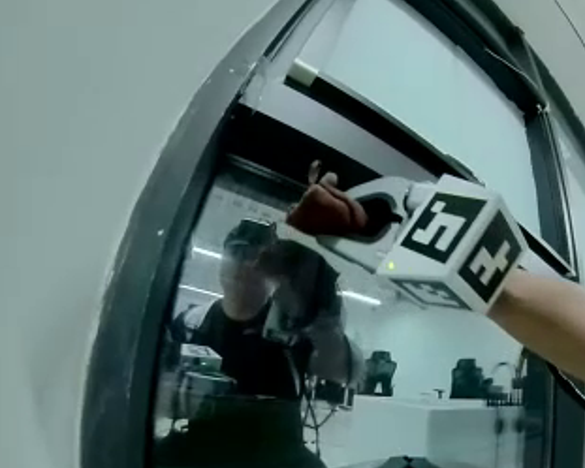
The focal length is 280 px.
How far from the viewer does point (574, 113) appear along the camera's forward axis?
1.491 m

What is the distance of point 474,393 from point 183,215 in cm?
61.4

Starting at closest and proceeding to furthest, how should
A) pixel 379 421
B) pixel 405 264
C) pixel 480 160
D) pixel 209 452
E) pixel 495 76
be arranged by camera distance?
pixel 405 264, pixel 209 452, pixel 379 421, pixel 480 160, pixel 495 76

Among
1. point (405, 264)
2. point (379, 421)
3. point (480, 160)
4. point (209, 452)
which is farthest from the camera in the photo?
point (480, 160)

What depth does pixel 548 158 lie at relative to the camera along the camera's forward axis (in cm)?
77.3

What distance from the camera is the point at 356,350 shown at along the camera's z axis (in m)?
0.411

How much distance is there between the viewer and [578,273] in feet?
1.796

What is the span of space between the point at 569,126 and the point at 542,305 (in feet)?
7.515

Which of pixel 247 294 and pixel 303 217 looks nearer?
pixel 303 217

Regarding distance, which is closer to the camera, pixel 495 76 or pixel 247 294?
pixel 247 294

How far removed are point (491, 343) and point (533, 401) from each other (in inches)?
11.48

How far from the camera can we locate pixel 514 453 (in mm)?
416

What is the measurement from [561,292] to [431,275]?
0.500ft

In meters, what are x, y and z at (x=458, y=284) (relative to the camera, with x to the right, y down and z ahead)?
(0.098, 0.027, 0.151)

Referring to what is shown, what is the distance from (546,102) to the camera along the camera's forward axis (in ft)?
2.917

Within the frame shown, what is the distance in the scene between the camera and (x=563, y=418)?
410 mm

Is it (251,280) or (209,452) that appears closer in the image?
(209,452)

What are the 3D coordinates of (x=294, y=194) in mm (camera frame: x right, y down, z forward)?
(2, -58, 449)

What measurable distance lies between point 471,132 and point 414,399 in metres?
0.708

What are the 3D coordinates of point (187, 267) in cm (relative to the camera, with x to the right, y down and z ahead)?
(-12.8, 3.6, 36.3)

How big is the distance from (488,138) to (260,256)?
75.1cm

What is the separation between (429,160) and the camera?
1.410 ft

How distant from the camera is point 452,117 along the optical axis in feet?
2.209
